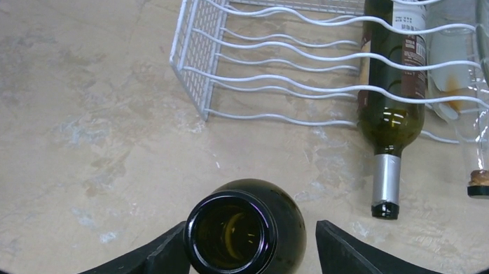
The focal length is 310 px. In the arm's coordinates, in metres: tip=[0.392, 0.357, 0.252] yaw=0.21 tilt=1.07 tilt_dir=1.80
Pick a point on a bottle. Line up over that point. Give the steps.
Bottle: at (261, 249)
Spot straight below the gripper: (254, 226)
Error right in the picture ~ 0.005 m
Error up in the picture ~ -0.011 m
Picture right, in the arm's axes = (cos(yaw), sin(yaw)) = (cos(0.21), sin(0.21)) = (0.978, 0.208)
Picture up, in the arm's axes = (-sin(yaw), cos(yaw)) = (-0.208, 0.978)
Move = error right * picture right + error up * picture up = 0.005 * (0.978, 0.208) + (-0.011) * (-0.208, 0.978) = (0.007, -0.010) m
Goal = tip + move = (0.392, 0.357) + (0.007, -0.010) = (0.399, 0.347) m
Distance to move = sqrt(0.007**2 + (-0.010)**2) = 0.012 m
Lined up before the move (within 0.02 m)? 0.012 < 0.02, so yes
